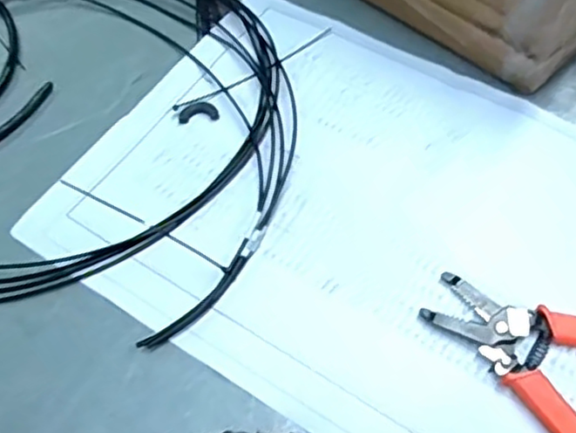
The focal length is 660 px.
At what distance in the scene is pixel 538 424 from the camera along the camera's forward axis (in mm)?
377

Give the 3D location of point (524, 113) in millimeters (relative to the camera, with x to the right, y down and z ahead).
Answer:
(180, -78, 497)

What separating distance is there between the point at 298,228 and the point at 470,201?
12.2cm

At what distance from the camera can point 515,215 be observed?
1.483ft

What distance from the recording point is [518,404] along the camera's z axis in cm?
38.3

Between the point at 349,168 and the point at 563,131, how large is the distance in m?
0.162

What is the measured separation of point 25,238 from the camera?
0.473m

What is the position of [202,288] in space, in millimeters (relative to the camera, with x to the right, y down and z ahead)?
(-57, 48, 439)

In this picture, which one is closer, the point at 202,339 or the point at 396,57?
the point at 202,339

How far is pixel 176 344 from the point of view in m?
0.421

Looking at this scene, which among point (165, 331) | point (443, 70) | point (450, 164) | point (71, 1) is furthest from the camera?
point (71, 1)

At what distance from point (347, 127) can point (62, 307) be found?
0.242m

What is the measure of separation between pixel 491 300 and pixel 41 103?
1.250ft

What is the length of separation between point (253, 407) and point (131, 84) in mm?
291

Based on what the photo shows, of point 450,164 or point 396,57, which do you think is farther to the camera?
point 396,57

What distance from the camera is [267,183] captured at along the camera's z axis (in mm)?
477

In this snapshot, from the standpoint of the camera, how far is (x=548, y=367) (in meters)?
0.391

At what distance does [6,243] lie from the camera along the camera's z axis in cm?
47.0

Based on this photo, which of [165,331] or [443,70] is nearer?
[165,331]

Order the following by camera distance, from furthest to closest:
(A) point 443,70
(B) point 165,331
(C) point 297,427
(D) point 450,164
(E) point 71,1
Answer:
(E) point 71,1, (A) point 443,70, (D) point 450,164, (B) point 165,331, (C) point 297,427

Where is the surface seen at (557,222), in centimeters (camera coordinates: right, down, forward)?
(18.7, 0.4, 45.0)

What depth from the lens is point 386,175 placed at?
477 millimetres

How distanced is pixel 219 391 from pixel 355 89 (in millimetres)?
259
